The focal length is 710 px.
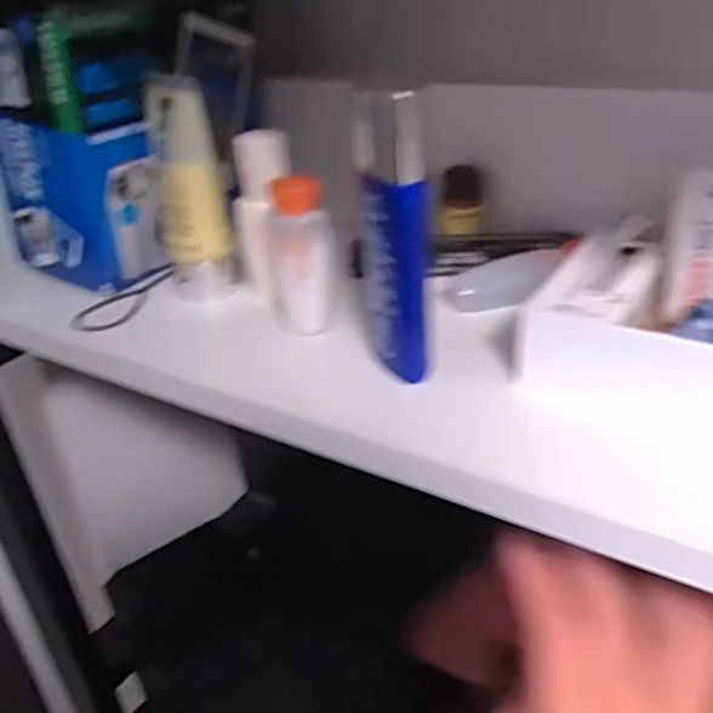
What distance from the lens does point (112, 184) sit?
33.6 cm

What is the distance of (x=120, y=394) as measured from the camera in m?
0.521

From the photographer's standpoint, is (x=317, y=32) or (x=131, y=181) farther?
(x=317, y=32)

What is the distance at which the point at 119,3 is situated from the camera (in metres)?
0.301

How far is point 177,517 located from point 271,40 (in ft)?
1.256

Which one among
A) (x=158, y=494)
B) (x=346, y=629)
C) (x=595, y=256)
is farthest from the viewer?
(x=158, y=494)

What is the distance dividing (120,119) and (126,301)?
0.088m

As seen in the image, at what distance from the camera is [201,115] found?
12.18 inches

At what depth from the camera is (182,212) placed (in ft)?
1.084

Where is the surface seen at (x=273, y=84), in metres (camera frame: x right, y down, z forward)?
(-0.049, -0.159, 0.413)

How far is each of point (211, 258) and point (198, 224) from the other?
20 millimetres

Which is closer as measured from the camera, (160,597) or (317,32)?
(317,32)

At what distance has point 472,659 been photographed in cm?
32.1

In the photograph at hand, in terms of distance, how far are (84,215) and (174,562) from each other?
295 mm

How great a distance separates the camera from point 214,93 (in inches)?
14.87

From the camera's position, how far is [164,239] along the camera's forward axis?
355 millimetres

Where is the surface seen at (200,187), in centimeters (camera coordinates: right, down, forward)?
(-7.1, -7.7, 32.1)

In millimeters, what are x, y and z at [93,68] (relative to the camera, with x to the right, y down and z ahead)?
(-117, -129, 316)

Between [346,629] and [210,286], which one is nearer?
[210,286]

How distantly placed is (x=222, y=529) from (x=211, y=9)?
38.1 centimetres

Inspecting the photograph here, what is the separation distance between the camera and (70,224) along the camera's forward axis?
1.163 feet

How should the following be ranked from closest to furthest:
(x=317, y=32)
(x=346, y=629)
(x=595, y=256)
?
(x=595, y=256) → (x=317, y=32) → (x=346, y=629)

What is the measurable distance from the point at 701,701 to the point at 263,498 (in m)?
0.402
